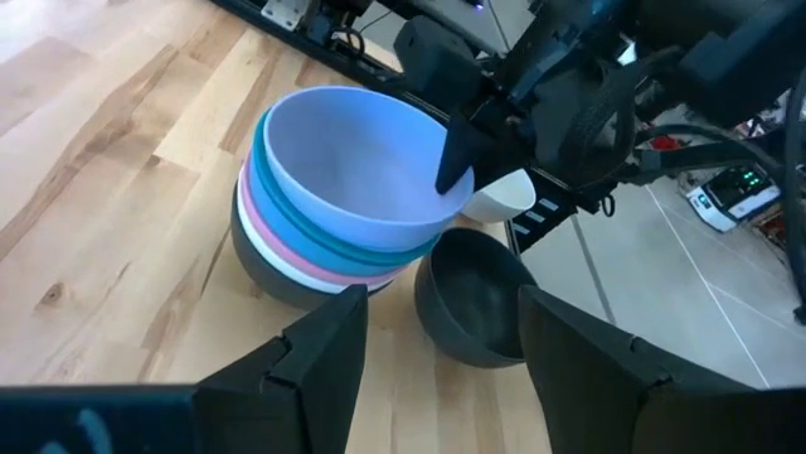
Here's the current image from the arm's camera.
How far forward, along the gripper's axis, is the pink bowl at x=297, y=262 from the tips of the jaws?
About 14.4 centimetres along the axis.
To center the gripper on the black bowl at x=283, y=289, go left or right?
Pretty sure it's left.
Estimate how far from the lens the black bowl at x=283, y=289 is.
Maybe 28.6 centimetres.
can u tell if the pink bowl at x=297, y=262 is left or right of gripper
Looks like left.
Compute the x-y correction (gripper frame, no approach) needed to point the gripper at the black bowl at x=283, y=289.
The gripper should go 9.7 centimetres left and 8.0 centimetres down.
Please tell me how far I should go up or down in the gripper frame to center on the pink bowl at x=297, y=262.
The gripper's vertical error to the pink bowl at x=297, y=262, expressed in its own frame, is 5.4 centimetres down.
